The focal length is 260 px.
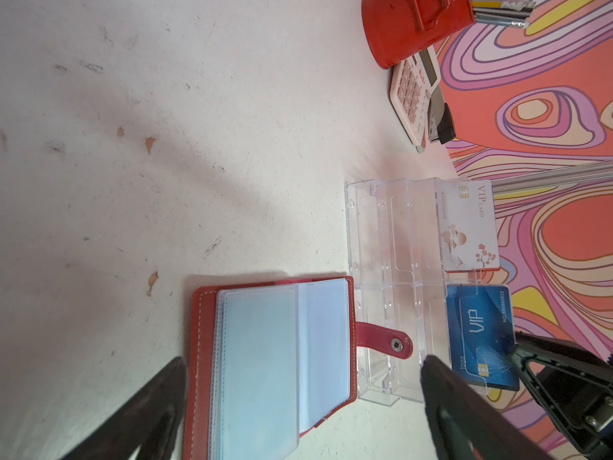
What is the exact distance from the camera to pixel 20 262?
3.65 inches

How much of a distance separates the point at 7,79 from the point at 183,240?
0.279 feet

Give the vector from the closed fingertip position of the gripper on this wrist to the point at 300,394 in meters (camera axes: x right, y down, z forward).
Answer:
(-0.003, 0.063, 0.094)

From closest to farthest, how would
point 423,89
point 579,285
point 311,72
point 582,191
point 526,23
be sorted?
point 311,72 < point 526,23 < point 423,89 < point 579,285 < point 582,191

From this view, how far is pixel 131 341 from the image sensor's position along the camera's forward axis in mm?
117

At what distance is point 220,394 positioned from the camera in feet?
0.463

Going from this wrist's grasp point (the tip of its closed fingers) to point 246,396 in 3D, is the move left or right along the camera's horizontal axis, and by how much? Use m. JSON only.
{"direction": "left", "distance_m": 0.034}

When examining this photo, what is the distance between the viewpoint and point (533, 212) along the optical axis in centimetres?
74.5

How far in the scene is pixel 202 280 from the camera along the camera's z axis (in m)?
0.144

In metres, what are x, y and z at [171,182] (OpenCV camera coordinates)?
(-0.071, -0.024, 0.135)

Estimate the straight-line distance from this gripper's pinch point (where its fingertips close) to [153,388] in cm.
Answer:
4.8

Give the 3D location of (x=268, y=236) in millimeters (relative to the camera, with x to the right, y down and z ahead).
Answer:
(-27, 4, 184)

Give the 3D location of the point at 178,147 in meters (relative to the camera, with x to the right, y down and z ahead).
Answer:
(-0.070, -0.042, 0.139)

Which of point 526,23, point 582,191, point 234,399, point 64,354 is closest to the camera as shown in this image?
point 64,354

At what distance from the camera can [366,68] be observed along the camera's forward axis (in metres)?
0.334

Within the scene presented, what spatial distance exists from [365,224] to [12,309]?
26.0cm

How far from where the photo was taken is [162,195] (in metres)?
0.131

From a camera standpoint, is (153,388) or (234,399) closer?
(153,388)

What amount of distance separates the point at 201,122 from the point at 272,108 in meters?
0.065

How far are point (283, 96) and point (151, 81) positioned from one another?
0.102 meters

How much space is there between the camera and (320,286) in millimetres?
219

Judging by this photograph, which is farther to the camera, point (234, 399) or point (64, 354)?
point (234, 399)

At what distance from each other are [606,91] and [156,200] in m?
0.834

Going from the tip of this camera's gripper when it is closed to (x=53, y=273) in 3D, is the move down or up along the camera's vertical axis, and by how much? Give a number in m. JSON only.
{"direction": "up", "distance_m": 0.034}

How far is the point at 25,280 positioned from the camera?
0.306ft

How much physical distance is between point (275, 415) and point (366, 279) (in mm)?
157
